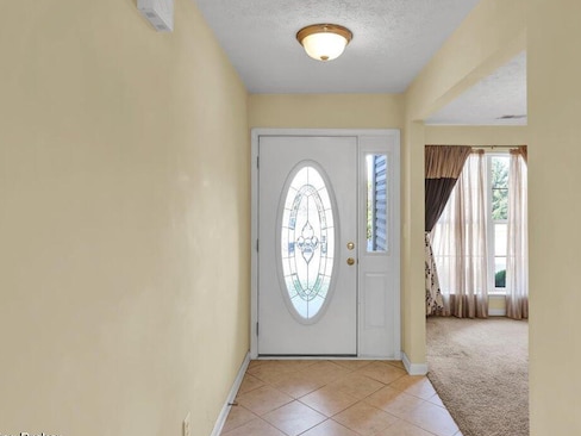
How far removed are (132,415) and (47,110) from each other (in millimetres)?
1037

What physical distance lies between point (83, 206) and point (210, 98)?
1.48m

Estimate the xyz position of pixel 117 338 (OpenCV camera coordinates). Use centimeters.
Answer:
(-54, 38, 125)

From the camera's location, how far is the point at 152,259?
1.53 m

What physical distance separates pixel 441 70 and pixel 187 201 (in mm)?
1889

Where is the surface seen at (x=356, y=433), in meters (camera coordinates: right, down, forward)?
(0.44, 1.40, 2.56)

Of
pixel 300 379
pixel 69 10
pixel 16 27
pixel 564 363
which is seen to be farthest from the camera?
pixel 300 379

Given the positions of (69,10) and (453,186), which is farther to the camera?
(453,186)

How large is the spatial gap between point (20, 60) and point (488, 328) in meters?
5.20

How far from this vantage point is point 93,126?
1104 mm

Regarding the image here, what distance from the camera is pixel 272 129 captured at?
374 cm

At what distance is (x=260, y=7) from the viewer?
2.08 meters

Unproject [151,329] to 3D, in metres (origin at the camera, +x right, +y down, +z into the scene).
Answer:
(-0.53, 0.43, 1.53)

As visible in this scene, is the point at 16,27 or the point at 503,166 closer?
the point at 16,27

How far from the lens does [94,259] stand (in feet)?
3.68

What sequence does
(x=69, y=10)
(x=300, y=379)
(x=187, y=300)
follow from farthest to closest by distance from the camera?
(x=300, y=379), (x=187, y=300), (x=69, y=10)

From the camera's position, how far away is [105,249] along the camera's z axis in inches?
46.5

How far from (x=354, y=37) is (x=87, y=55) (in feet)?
6.03

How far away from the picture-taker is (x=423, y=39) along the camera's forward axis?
2.45 meters

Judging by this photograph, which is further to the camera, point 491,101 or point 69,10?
point 491,101

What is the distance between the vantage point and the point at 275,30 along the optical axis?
2353mm

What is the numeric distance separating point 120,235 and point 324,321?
2.85 m

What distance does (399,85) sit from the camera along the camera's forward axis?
3412 millimetres
